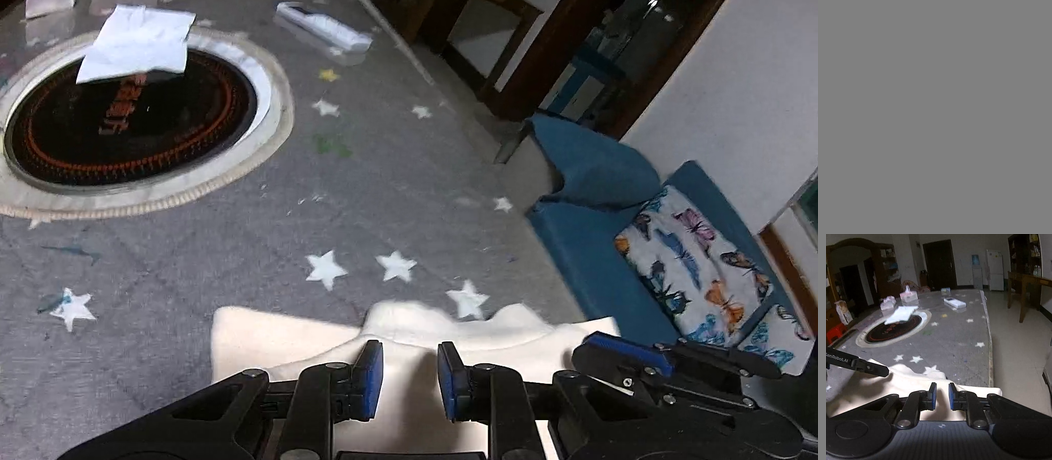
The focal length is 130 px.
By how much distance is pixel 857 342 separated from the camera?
421 millimetres

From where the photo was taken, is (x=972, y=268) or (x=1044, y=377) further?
(x=972, y=268)

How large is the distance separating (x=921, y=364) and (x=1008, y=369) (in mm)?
1071

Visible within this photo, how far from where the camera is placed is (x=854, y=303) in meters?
3.775

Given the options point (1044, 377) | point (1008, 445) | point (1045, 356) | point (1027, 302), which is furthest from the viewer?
point (1027, 302)

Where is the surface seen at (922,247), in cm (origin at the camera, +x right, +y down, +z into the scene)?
(-63.7, -372.5, 374.5)

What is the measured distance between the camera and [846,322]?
184.0cm

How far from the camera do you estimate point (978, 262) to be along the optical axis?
12.005 feet

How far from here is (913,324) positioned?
458 millimetres

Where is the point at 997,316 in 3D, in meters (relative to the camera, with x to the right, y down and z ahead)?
(1.011, -0.545, 2.058)

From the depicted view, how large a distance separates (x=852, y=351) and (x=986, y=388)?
41.7 cm

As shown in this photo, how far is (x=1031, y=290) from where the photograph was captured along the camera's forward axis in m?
2.315

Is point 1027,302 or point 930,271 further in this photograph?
point 930,271

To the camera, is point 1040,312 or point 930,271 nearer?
point 1040,312

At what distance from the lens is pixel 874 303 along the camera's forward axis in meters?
4.203

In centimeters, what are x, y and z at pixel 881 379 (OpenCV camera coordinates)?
(-10.2, 5.7, 20.6)

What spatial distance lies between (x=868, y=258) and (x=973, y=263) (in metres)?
3.805

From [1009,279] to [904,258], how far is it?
10.720 ft

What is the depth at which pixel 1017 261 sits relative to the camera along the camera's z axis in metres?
2.820

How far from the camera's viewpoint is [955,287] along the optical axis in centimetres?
446.3

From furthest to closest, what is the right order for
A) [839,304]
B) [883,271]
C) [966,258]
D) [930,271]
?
[930,271] → [966,258] → [883,271] → [839,304]

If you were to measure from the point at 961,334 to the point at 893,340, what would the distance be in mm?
205

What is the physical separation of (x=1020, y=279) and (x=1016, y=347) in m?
1.108
